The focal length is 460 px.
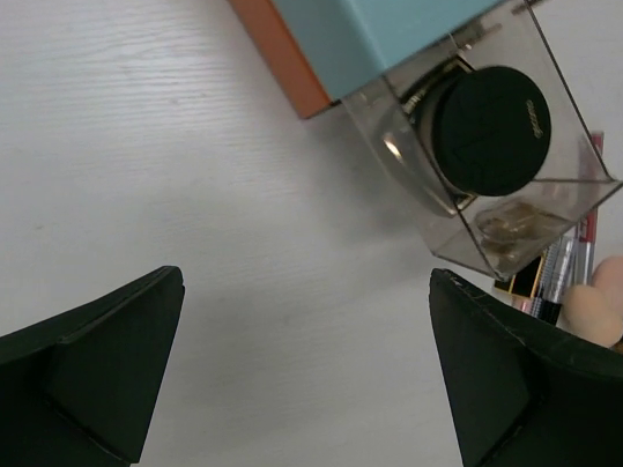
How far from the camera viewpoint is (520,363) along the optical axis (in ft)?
0.260

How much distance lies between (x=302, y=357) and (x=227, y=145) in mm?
163

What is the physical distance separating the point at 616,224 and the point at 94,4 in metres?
0.442

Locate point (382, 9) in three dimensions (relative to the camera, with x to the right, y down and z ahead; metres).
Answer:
(0.027, -0.087, 0.173)

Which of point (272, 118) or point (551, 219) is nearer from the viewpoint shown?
point (551, 219)

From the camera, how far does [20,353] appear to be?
0.256ft

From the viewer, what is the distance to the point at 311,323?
1.104ft

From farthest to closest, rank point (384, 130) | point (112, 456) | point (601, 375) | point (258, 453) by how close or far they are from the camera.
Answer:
point (258, 453) → point (384, 130) → point (112, 456) → point (601, 375)

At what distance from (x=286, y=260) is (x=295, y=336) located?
5.7 centimetres

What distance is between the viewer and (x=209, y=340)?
1.050 feet

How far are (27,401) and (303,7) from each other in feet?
0.606

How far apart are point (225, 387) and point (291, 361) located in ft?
0.165

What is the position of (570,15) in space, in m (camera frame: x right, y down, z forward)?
(0.211, -0.177, 0.359)

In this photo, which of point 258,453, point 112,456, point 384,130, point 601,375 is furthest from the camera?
point 258,453

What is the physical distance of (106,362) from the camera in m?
0.100

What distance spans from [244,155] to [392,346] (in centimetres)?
18.4

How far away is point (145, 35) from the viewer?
11.34 inches

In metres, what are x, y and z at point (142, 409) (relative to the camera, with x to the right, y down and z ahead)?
(-0.044, 0.046, 0.120)

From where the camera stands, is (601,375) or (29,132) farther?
(29,132)

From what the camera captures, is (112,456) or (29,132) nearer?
(112,456)

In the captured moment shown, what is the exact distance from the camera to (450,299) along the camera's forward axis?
124mm

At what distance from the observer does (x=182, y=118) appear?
299mm

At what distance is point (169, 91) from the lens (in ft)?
0.969
